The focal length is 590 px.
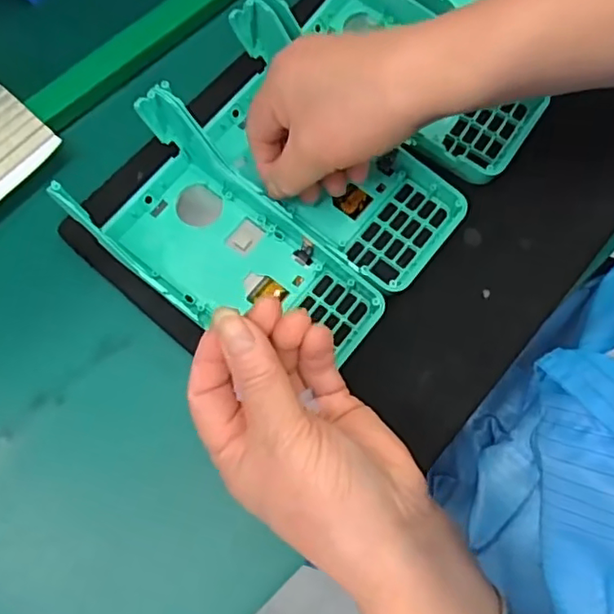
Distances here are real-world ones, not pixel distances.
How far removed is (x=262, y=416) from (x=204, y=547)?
125 millimetres

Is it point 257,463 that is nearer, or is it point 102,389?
point 257,463

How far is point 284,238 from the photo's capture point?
1.115ft

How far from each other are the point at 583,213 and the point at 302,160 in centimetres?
17.9

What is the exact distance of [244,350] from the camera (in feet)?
0.793

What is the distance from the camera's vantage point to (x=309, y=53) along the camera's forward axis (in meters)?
0.277

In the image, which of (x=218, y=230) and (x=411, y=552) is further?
(x=218, y=230)

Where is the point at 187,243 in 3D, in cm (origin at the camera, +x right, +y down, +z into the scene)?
(-6.8, -3.6, 33.7)

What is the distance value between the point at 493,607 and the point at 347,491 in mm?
77

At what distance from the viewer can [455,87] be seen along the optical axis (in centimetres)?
25.9

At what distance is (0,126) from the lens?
355 mm

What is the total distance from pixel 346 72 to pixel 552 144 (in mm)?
155

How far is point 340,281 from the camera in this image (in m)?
0.337

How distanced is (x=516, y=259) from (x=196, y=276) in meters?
0.186

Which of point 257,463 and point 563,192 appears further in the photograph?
point 563,192

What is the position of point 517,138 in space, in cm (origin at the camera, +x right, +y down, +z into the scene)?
(12.6, -10.1, 35.7)

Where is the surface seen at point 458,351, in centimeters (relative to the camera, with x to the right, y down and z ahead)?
(8.5, 2.5, 33.2)

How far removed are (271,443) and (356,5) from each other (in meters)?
0.298

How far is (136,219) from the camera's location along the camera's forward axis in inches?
13.51

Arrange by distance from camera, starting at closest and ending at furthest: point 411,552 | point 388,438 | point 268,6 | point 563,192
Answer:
point 411,552 → point 388,438 → point 268,6 → point 563,192

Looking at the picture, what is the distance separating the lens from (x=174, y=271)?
0.334m

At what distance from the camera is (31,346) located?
34.2cm

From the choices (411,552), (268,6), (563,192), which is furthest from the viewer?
(563,192)
